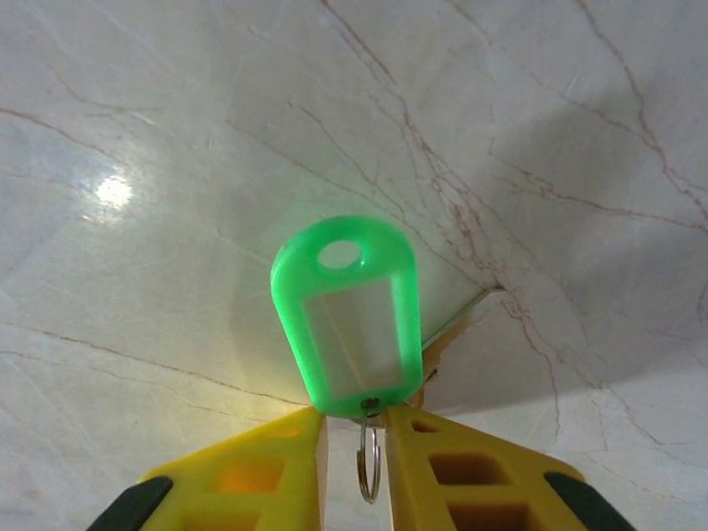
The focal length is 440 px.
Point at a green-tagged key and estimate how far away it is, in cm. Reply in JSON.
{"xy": [343, 277], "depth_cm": 6.6}
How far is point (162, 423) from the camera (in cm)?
9.2
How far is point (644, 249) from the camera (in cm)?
7.6
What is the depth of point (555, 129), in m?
0.063
